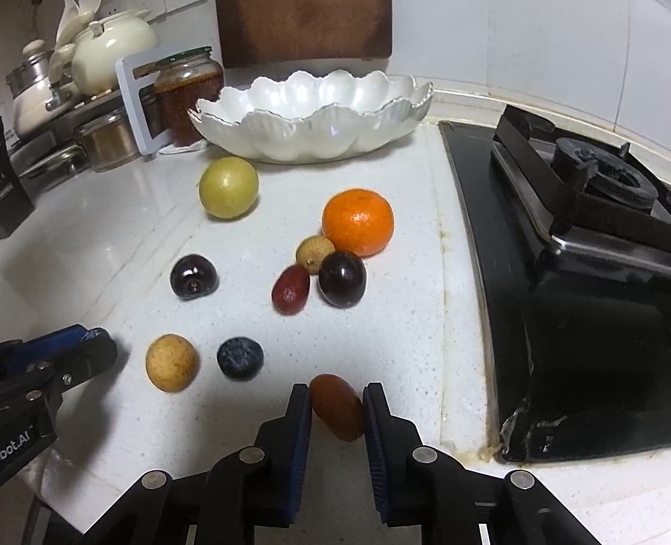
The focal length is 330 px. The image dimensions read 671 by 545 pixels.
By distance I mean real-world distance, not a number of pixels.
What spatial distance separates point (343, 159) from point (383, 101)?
167 millimetres

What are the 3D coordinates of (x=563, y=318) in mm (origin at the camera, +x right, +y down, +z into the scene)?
(129, 23, 152)

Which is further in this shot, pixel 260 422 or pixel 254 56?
pixel 254 56

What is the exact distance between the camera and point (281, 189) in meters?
0.285

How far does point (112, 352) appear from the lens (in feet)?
0.458

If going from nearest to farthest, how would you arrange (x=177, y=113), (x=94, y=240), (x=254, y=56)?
(x=94, y=240) → (x=177, y=113) → (x=254, y=56)

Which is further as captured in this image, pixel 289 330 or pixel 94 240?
pixel 94 240

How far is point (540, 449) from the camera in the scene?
0.327 feet

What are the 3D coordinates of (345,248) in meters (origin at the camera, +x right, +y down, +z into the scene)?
(0.006, -0.014, 0.192)

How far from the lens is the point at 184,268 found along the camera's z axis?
0.586 ft

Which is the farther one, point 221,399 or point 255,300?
point 255,300

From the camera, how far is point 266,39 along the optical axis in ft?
1.325

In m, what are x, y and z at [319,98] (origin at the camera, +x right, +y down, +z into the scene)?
(-0.024, -0.265, 0.449)

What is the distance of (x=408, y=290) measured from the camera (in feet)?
0.598

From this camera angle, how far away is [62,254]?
254 mm

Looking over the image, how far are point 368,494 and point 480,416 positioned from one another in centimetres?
5.9

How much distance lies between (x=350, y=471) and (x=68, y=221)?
431mm

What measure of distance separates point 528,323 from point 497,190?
0.157 metres

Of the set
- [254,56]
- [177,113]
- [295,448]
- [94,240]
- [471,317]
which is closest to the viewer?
[295,448]

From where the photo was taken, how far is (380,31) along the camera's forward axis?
1.212 ft

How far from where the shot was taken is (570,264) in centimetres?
18.7

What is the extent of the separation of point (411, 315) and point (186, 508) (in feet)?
0.458

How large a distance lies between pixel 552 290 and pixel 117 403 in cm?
25.7
